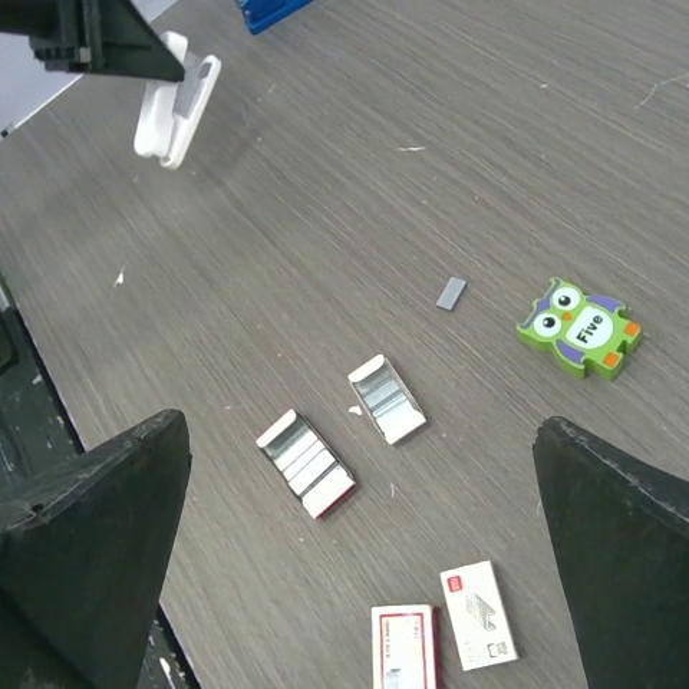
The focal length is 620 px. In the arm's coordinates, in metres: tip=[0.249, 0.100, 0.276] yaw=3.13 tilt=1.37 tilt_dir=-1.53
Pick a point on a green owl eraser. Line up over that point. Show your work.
Green owl eraser: at (574, 329)
Where the gripper would land: (470, 575)
Error right in the picture ≈ 0.081 m
Error up in the picture ≈ 0.149 m
Picture right, in the arm's axes = (cos(yaw), sin(yaw)) = (cos(3.13), sin(3.13)) = (-1.000, 0.012)
Picture up, in the arm's axes = (-sin(yaw), cos(yaw)) = (-0.012, -1.000)
Move = error right × picture right + error up × picture up = 0.081 × (-1.000, 0.012) + 0.149 × (-0.012, -1.000) = (-0.083, -0.148) m
New position = tip + move = (0.249, 0.100) + (-0.083, -0.148) = (0.166, -0.048) m
Distance to move = √((-0.083)² + (-0.148)²) = 0.170 m
Lined up before the move (within 0.02 m)? 0.170 ≥ 0.02, so no
